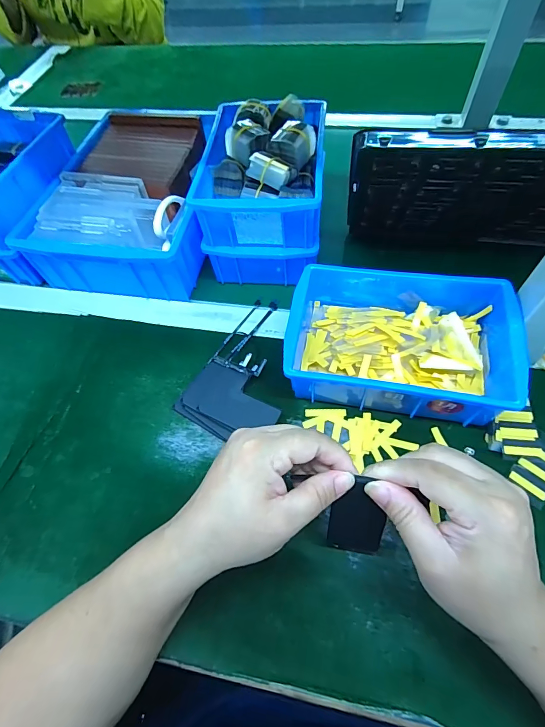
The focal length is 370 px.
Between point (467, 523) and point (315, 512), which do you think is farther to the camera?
point (315, 512)

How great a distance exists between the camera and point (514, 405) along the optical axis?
11.46 inches

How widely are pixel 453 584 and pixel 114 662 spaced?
19.9 cm

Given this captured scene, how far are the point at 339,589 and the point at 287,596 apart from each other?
4.1cm

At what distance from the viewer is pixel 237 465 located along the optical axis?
8.25 inches

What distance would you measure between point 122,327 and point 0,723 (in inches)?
13.44

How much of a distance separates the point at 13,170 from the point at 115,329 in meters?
0.214

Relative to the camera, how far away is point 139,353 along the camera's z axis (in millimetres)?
424

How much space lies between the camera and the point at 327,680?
0.259 meters

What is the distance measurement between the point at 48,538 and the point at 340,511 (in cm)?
25.7

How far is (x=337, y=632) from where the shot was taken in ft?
0.902

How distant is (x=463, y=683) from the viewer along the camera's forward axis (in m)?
0.255

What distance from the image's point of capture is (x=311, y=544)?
30.3cm

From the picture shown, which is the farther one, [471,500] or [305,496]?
[305,496]

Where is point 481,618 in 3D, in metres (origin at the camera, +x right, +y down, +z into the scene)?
(0.107, 0.130, 0.188)

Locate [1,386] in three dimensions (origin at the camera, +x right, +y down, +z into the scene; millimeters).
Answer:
(-304, 26, 413)

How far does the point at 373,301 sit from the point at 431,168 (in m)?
0.145

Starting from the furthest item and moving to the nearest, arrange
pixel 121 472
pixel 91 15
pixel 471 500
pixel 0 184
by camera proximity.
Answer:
1. pixel 91 15
2. pixel 0 184
3. pixel 121 472
4. pixel 471 500

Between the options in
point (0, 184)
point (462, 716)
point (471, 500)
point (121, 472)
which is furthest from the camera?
point (0, 184)

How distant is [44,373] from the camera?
414mm

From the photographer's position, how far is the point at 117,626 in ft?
0.691

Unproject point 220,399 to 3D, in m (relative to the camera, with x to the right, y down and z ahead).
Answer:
(-0.051, 0.035, 0.360)

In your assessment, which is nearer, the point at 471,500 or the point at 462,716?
the point at 471,500
